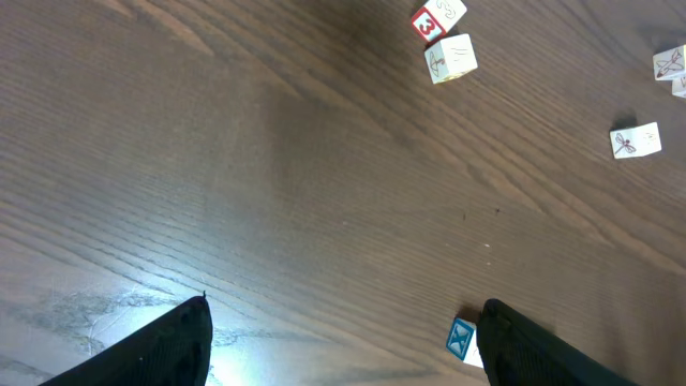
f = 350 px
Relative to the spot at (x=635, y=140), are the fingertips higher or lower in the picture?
lower

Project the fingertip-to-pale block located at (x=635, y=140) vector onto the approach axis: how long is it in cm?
27.0

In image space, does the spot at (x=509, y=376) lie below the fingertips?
yes

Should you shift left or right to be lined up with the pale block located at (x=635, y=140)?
right

